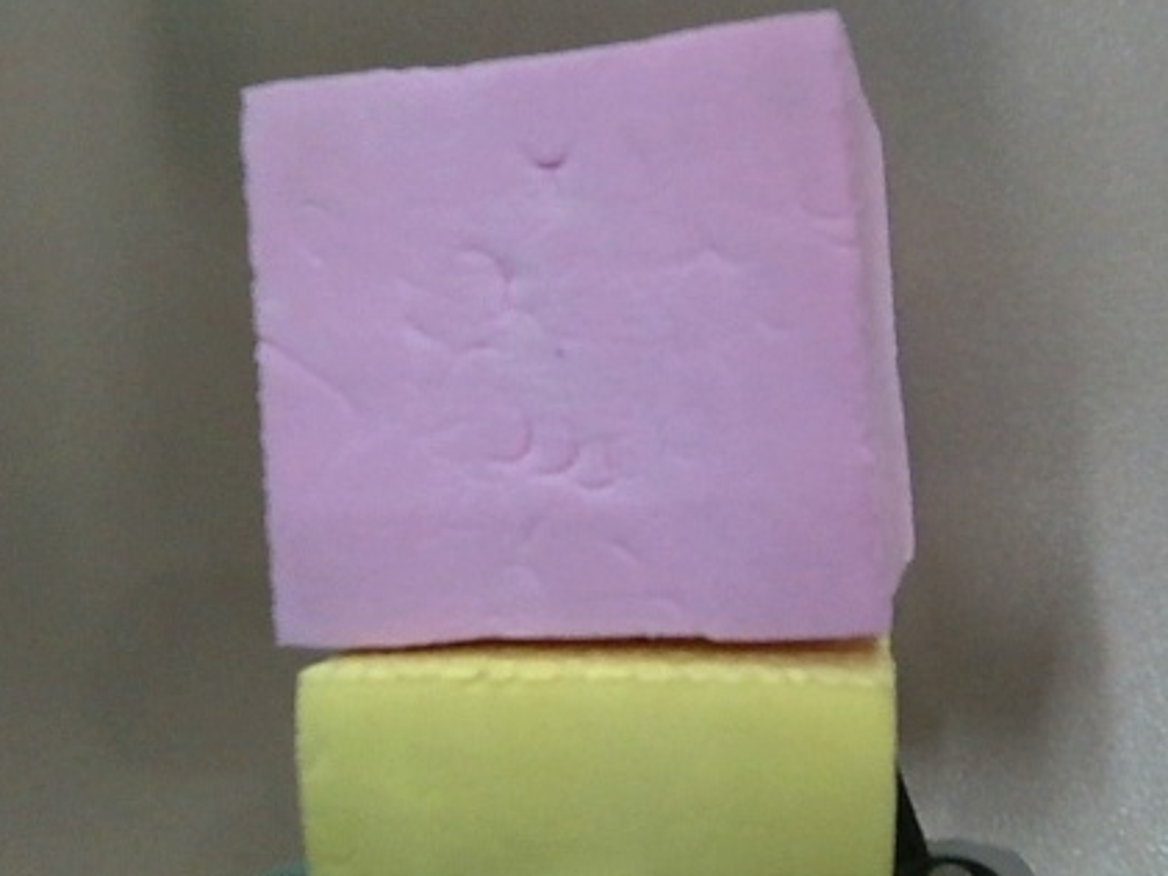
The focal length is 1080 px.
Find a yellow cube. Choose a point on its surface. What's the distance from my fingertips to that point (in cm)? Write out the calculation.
Where the fingertips would meet: at (674, 780), depth: about 16.4 cm
Yellow cube: at (595, 852), depth: about 9.6 cm
Ahead = object depth - fingertip depth = 9.6 - 16.4 = -6.8 cm
Right of the fingertips: about -0.3 cm
Down from the fingertips: about -1.8 cm
Distance = sqrt(ahead^2 + right^2 + down^2) = sqrt((-6.8)^2 + (-0.3)^2 + (-1.8)^2) = 7.0 cm
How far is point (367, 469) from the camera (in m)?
0.105
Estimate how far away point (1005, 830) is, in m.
0.153
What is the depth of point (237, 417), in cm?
17.5
